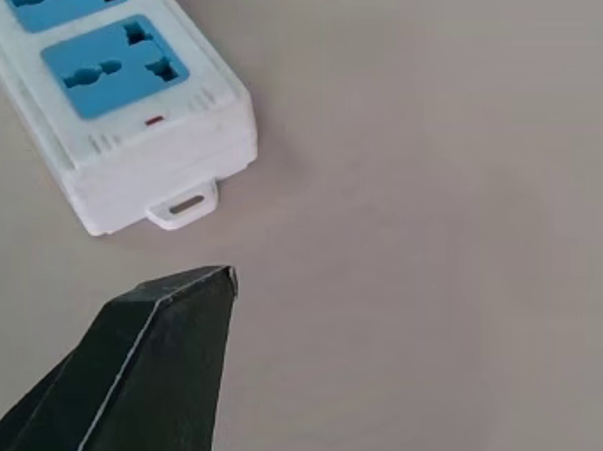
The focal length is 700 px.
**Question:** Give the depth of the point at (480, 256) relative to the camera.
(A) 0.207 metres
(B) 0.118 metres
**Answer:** A

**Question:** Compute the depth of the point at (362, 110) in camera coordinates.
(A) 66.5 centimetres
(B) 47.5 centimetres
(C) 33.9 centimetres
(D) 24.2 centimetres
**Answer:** D

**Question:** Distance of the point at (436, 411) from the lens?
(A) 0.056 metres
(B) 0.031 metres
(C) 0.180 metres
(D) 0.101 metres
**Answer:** C

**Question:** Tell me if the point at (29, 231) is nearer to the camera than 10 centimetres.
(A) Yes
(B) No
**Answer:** B

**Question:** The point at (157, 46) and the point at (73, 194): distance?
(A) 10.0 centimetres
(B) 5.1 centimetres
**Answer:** B

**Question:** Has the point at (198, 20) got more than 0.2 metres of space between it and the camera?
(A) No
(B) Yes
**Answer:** B

